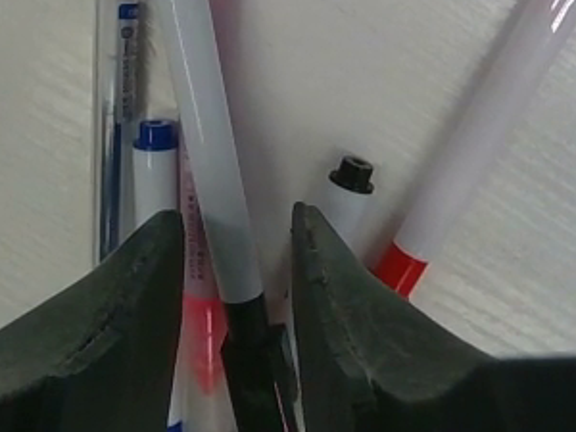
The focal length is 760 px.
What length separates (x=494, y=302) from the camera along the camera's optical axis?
0.172m

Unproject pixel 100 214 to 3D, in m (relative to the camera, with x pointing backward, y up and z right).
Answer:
(-0.168, 0.001, -0.041)

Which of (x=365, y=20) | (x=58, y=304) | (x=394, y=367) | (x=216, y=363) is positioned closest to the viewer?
(x=394, y=367)

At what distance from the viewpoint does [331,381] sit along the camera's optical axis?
7.0 cm

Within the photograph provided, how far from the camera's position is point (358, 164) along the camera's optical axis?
158 mm

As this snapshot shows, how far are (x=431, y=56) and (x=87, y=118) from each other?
2.96 inches

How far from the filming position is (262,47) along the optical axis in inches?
6.11

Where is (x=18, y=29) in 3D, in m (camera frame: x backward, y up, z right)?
(-0.158, 0.040, -0.058)

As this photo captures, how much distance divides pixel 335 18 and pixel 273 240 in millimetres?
51

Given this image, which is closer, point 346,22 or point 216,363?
point 346,22

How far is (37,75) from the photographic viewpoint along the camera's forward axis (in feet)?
0.531

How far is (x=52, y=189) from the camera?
171 millimetres

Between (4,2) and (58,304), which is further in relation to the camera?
(4,2)

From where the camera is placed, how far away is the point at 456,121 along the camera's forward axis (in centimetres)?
15.8

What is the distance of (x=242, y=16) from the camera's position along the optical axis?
0.502ft

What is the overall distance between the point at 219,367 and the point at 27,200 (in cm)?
5.8

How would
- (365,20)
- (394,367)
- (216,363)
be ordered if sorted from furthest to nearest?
1. (216,363)
2. (365,20)
3. (394,367)

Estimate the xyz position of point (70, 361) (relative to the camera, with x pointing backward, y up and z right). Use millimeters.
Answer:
(-78, -15, -22)

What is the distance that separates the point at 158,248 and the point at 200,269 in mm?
46

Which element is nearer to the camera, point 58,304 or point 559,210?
point 58,304

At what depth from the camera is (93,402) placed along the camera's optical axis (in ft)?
0.242

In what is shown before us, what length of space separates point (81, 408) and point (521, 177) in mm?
116

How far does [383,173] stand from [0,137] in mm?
85
